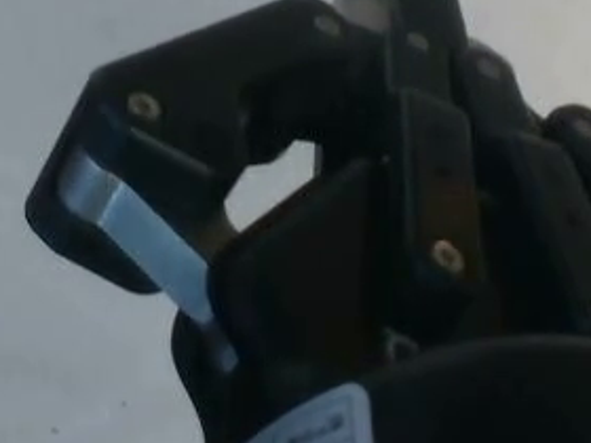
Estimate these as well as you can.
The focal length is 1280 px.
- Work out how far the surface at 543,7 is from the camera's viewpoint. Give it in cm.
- 51.1 cm
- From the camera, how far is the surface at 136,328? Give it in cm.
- 68.3 cm
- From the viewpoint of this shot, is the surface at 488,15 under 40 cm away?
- No
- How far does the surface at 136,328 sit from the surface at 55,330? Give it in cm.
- 4.5 cm
